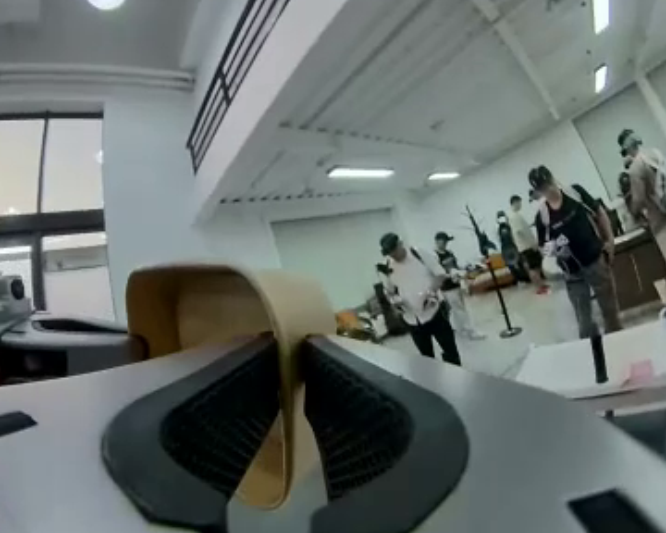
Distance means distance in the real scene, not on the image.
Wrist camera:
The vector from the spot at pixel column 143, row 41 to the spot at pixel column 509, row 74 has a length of 16.9 ft.
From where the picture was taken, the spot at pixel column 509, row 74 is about 8.2 ft away.
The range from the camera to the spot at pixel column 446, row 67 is 7.0 ft.
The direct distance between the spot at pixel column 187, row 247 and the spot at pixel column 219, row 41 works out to 9.0 ft.
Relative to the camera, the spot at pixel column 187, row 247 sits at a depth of 11.4 ft.
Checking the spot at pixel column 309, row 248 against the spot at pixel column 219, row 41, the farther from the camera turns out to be the spot at pixel column 309, row 248.
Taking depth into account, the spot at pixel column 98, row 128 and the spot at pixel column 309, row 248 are 13.0 ft apart.
